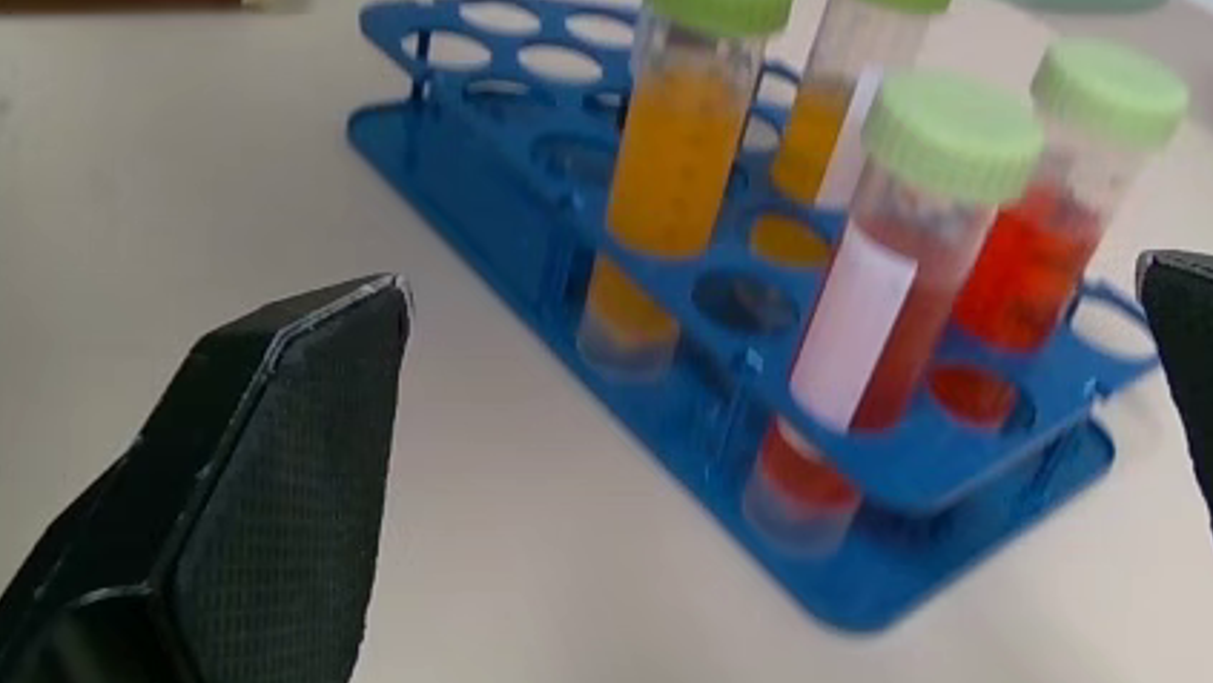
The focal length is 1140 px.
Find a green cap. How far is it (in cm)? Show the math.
Position in the image: (959, 139)
Opposite edges: (871, 105), (1032, 165)
Size in pixels = √((1032 - 871)² + (165 - 105)²) = 172 px
Physical size ≈ 3.2 cm
Depth = focal length · physical size / size in pixels = 1140 · 3.2 / 172 = 21.2 cm
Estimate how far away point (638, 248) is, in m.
0.291
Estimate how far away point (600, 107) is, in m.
0.356
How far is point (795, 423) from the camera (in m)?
0.251
